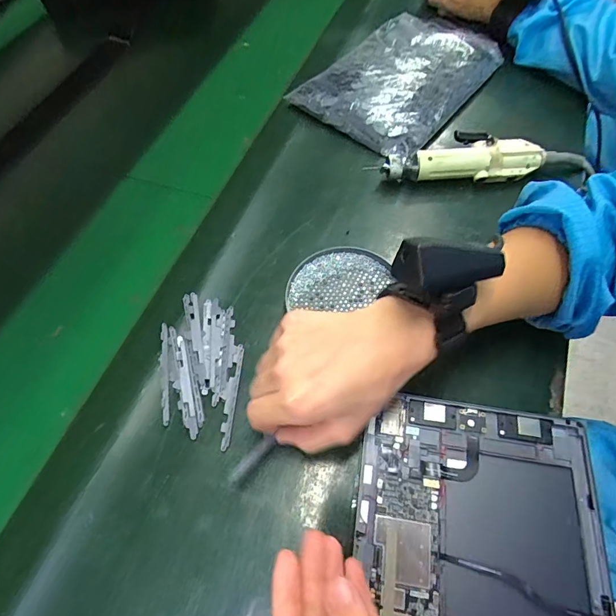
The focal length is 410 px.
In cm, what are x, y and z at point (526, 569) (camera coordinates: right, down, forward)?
(14.8, 17.7, 27.6)

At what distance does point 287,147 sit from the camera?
509 millimetres

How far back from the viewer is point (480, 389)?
373mm

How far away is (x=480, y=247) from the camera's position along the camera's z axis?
27.1 centimetres

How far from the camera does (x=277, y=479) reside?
32.8cm

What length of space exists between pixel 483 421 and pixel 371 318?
0.422ft

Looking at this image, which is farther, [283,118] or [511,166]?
[283,118]

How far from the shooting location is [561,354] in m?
0.367

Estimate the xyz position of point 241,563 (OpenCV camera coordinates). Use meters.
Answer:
(-0.049, 0.189, 0.302)

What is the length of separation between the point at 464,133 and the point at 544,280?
237 mm

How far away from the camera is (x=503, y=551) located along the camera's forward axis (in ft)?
0.924

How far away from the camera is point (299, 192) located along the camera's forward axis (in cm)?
47.5

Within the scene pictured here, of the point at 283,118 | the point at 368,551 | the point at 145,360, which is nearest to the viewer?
the point at 368,551

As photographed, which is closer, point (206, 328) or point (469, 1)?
point (206, 328)

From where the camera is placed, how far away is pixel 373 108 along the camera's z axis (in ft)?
1.643

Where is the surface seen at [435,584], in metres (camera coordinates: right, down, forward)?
(0.085, 0.184, 0.272)

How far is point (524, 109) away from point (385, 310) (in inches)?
19.60

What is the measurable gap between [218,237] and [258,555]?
303 mm

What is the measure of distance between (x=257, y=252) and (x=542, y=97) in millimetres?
475

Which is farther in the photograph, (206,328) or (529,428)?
(206,328)

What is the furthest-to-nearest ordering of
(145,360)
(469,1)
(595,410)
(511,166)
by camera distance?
1. (595,410)
2. (469,1)
3. (511,166)
4. (145,360)

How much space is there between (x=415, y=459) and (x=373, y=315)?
0.118 m

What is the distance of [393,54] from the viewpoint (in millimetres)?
541
